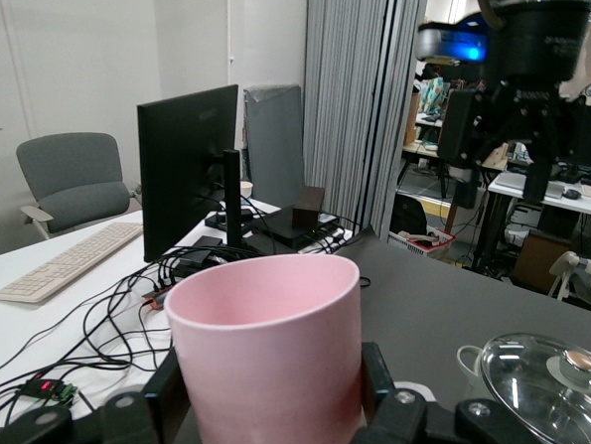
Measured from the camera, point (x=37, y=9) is 6.2 feet away.
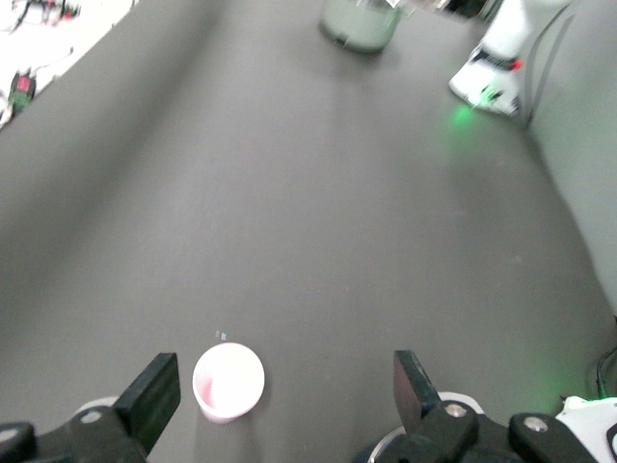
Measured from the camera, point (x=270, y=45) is 3.4 feet away.
